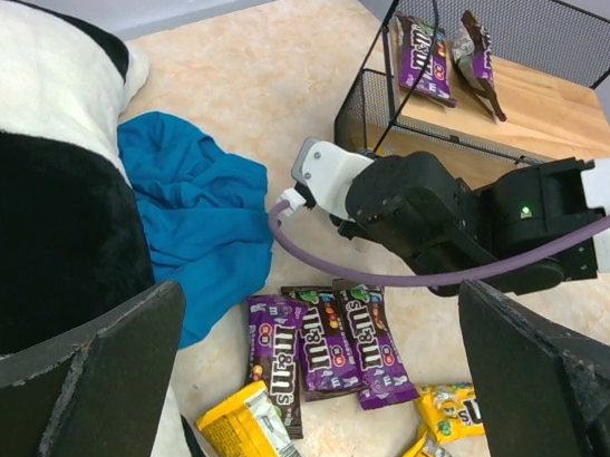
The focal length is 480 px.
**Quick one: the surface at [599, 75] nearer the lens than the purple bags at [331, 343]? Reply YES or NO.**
NO

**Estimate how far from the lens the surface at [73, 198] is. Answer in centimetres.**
32.0 centimetres

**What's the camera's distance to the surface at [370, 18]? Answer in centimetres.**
83.5 centimetres

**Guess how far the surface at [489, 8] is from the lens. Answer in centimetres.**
52.1 centimetres

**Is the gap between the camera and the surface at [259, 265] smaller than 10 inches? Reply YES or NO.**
NO

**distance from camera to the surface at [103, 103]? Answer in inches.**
16.4 inches

